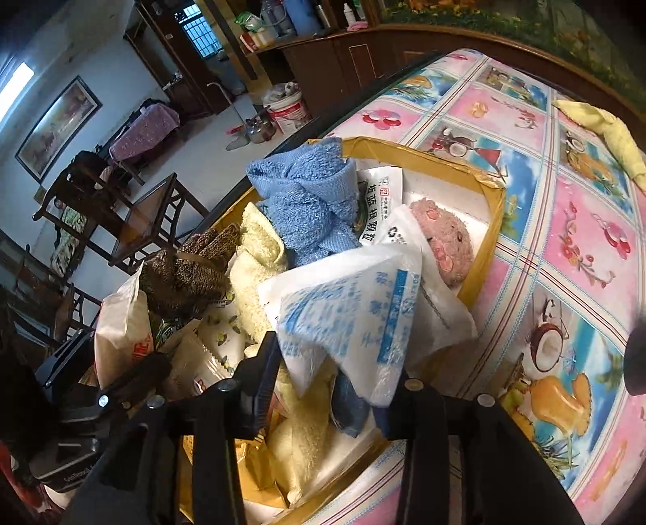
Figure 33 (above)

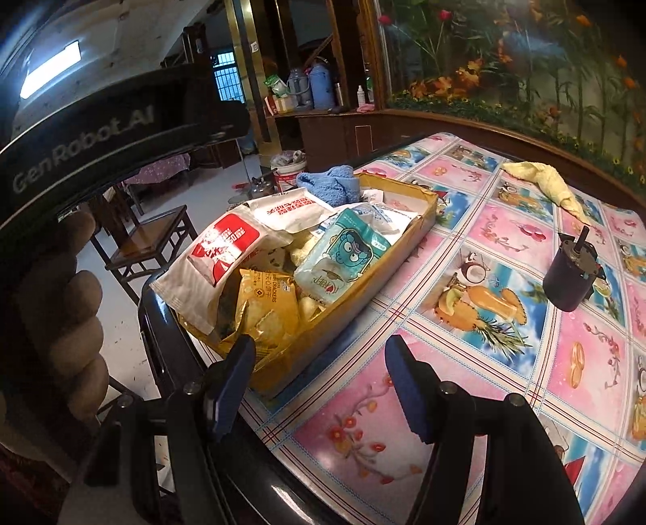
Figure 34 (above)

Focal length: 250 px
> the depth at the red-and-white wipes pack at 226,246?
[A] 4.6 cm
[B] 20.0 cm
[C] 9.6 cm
B
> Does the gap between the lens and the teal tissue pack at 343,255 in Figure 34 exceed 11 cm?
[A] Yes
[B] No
A
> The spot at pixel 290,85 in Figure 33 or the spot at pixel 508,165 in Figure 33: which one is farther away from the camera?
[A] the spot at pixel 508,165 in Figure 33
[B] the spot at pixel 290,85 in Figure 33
B
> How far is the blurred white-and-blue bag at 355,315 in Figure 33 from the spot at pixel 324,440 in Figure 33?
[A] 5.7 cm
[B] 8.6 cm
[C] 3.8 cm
B
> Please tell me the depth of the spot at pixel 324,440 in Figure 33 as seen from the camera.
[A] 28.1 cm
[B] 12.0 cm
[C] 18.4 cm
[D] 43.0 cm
B
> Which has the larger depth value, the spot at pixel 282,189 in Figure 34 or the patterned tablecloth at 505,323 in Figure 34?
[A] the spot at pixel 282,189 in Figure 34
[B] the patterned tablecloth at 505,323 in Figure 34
A
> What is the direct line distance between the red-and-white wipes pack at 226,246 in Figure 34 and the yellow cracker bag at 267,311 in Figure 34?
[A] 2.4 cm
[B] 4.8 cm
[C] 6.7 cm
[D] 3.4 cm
C
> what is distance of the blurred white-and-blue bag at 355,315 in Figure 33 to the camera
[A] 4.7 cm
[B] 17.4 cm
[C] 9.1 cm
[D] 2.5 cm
C
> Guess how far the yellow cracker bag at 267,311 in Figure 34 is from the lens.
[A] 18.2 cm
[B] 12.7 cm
A
